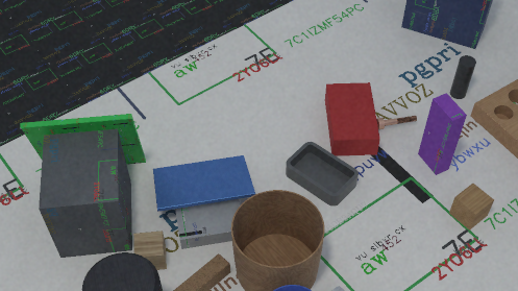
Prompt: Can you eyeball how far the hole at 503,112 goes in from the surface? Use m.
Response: Approximately 0.016 m.

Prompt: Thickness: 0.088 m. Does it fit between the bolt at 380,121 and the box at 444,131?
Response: No.

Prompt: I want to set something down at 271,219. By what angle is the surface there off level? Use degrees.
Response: Approximately 88 degrees.

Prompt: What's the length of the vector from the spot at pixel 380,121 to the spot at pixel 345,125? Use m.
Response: Approximately 0.057 m.

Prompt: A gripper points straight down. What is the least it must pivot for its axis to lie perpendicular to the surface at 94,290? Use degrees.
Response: Approximately 0 degrees.

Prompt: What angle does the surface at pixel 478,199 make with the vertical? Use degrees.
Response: Approximately 90 degrees.

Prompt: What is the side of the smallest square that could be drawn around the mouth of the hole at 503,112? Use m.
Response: Approximately 0.025 m.

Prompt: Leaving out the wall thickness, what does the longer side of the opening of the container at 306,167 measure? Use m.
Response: Approximately 0.072 m.

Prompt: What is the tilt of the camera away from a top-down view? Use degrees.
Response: Approximately 40 degrees.

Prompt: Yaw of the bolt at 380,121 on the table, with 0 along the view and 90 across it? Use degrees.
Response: Approximately 80 degrees.

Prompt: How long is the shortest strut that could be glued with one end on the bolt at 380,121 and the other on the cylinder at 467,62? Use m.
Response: Approximately 0.071 m.

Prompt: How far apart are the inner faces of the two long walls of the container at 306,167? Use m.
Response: Approximately 0.042 m.

